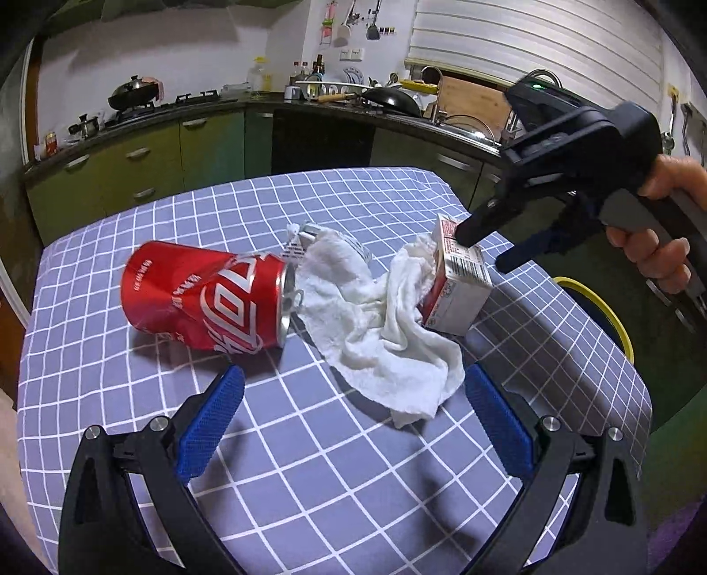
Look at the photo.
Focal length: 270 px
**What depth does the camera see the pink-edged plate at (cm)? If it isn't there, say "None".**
None

**The dented red soda can or point (251, 72), which one's closer? If it isn't there, say "None".**
The dented red soda can

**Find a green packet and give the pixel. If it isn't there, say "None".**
None

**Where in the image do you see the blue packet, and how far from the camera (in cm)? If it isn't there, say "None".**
None

**Which of the crumpled white paper towel and point (174, 482) is the camera farther from? If it isn't there, say "None".**
The crumpled white paper towel

**What's nearer the camera in this picture, point (494, 285) or point (388, 326)?**
Point (388, 326)

**distance point (378, 126) and point (307, 91)
I need it in cm.**
69.4 cm

